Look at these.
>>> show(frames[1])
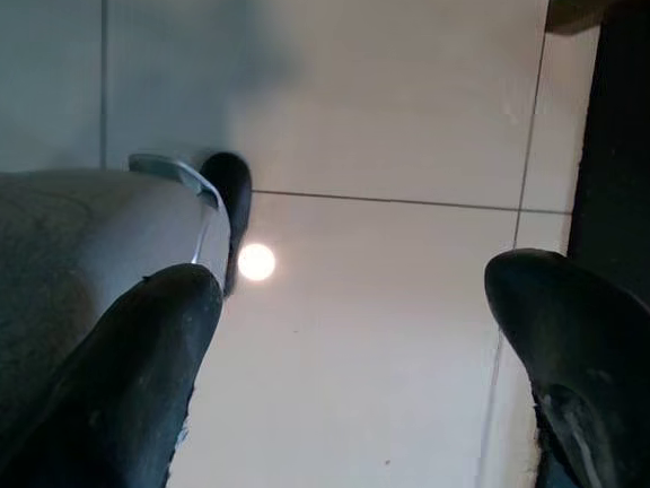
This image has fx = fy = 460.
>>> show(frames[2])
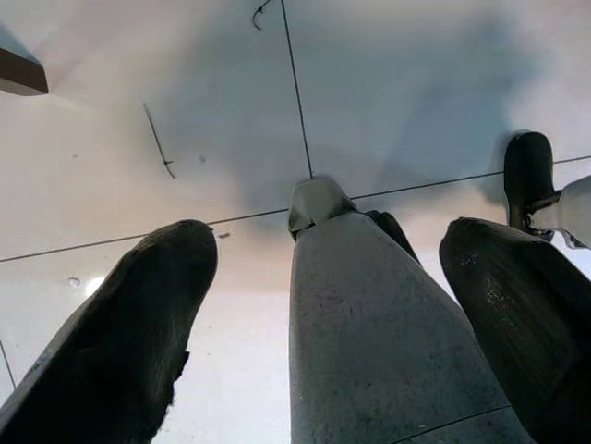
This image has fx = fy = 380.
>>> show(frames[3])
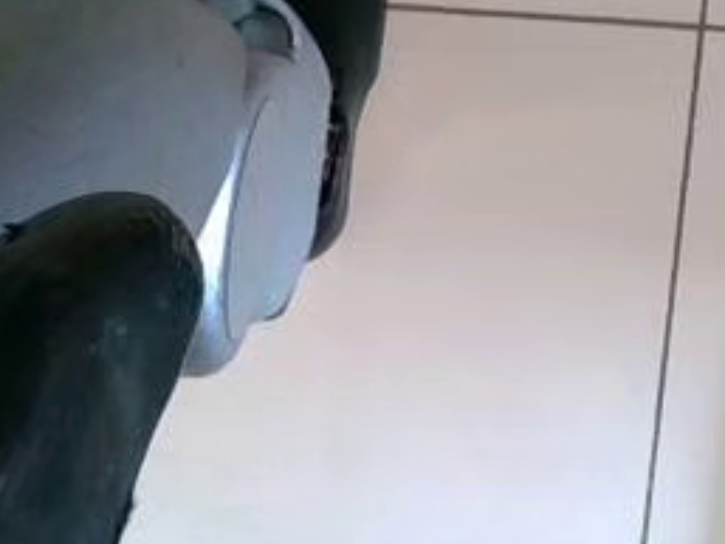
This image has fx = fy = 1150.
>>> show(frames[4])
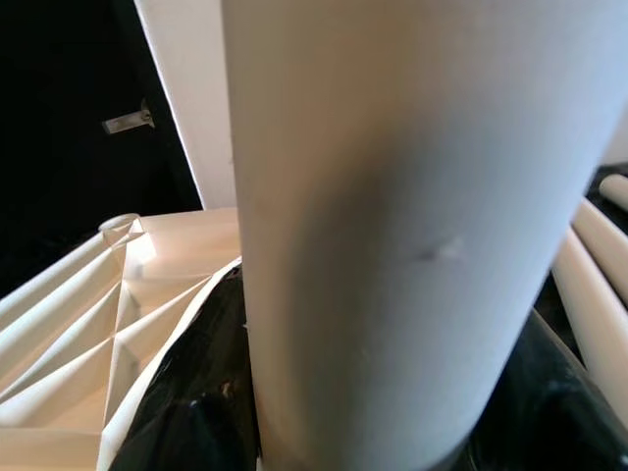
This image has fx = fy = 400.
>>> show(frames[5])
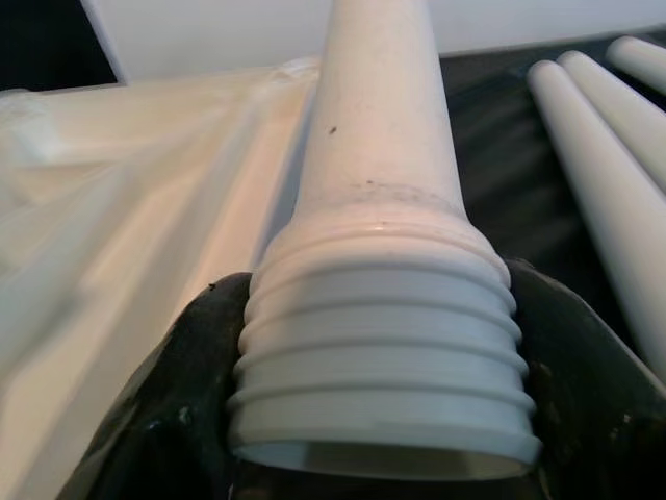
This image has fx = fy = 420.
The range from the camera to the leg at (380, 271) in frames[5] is 6.0 cm.
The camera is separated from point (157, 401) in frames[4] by 5.9 cm.
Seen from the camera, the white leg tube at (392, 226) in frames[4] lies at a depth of 5.2 cm.
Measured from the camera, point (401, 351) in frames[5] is 5.6 cm away.
